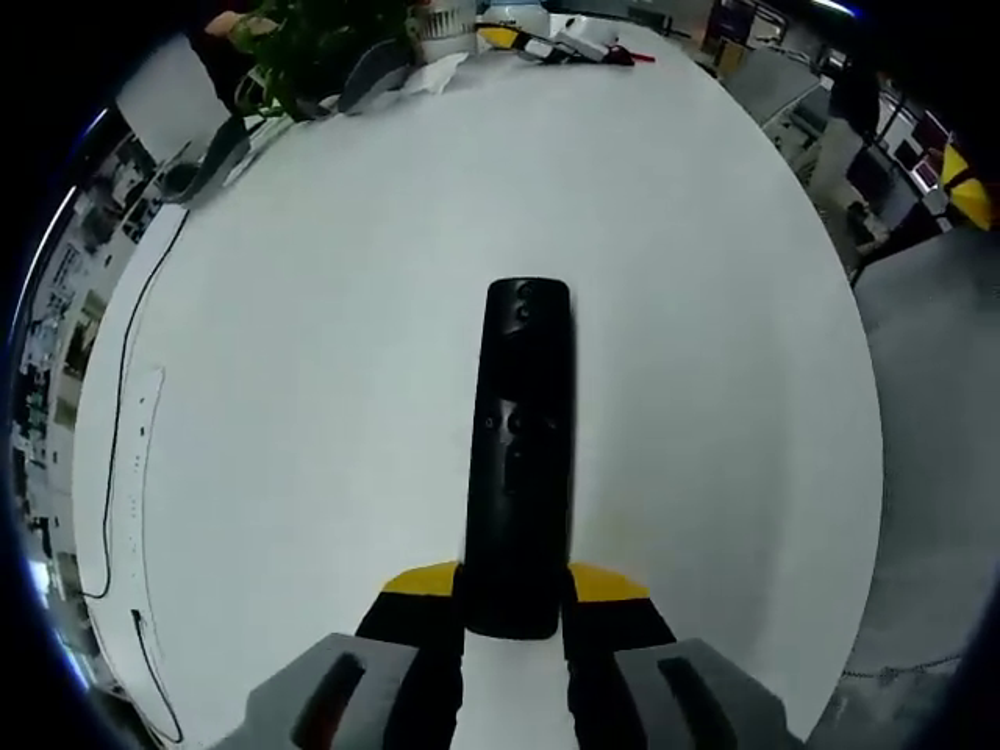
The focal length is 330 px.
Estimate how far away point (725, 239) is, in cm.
16.6
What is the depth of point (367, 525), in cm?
13.0
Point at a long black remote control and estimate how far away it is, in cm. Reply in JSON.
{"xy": [511, 574], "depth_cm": 9.9}
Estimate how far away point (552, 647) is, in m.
0.112
